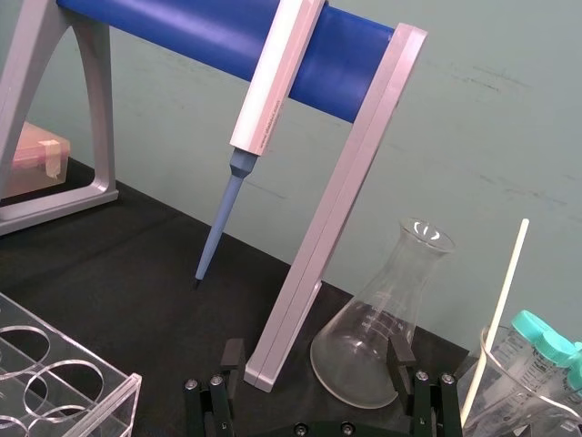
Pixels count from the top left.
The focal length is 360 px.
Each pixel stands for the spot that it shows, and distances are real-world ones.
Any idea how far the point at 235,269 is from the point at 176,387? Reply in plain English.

roughly 16.5 cm

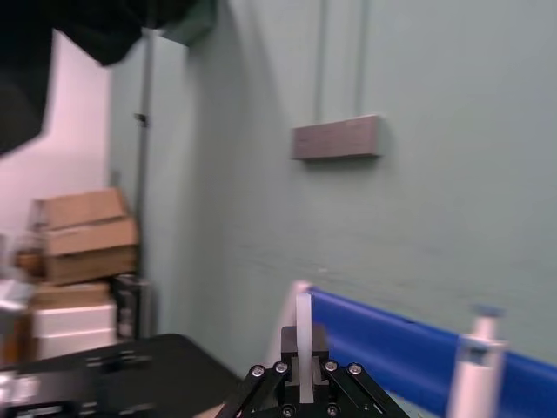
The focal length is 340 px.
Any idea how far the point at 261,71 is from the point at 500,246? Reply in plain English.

roughly 86.3 cm

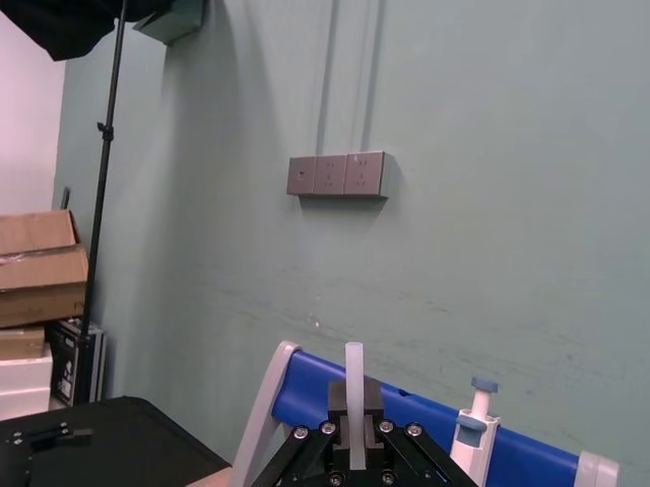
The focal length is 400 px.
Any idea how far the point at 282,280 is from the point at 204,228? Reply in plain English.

roughly 39.2 cm

